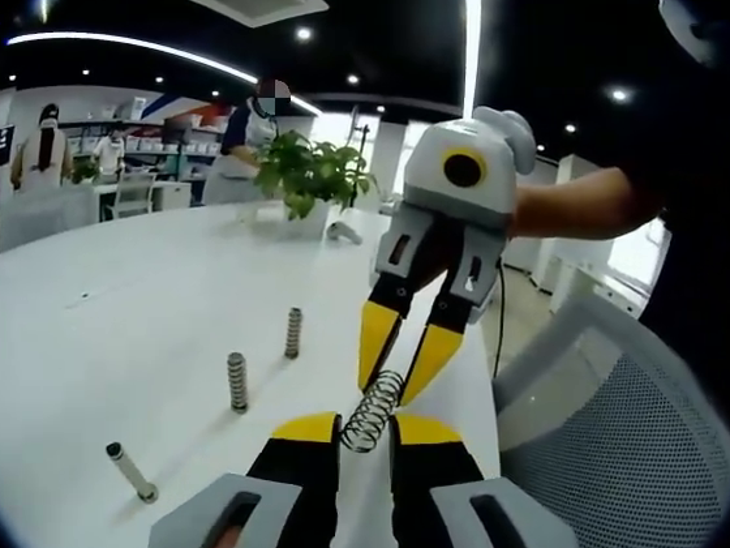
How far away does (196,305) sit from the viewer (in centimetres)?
33.8

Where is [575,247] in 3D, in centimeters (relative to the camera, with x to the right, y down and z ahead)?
(341.3, -47.6, 352.6)

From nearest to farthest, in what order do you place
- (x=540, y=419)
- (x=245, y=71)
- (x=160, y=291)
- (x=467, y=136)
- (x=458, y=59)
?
(x=467, y=136)
(x=540, y=419)
(x=160, y=291)
(x=458, y=59)
(x=245, y=71)

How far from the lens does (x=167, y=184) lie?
7.317ft

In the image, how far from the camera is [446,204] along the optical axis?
177mm

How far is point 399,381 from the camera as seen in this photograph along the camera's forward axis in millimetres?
138

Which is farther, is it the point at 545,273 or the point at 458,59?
the point at 545,273

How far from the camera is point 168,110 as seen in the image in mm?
3284

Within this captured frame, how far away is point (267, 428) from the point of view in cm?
18.9

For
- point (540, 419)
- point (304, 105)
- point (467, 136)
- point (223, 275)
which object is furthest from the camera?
point (304, 105)

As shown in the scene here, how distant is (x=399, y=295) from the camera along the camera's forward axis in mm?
159

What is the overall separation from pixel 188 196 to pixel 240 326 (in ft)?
10.133

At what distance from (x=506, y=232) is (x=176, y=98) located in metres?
5.619

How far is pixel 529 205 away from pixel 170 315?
45.2cm

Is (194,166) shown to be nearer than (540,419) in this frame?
No

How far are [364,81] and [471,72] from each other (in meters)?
2.542

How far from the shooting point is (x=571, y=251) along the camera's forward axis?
358.4 centimetres

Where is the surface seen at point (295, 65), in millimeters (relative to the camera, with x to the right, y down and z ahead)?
(-1210, -3551, 3615)

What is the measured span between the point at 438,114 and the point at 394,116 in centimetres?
86.1

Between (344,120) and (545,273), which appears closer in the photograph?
(545,273)

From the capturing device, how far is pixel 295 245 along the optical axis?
0.724 metres

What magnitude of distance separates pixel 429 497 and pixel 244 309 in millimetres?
363

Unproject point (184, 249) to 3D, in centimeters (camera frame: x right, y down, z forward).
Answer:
(-41.7, -5.9, 53.8)
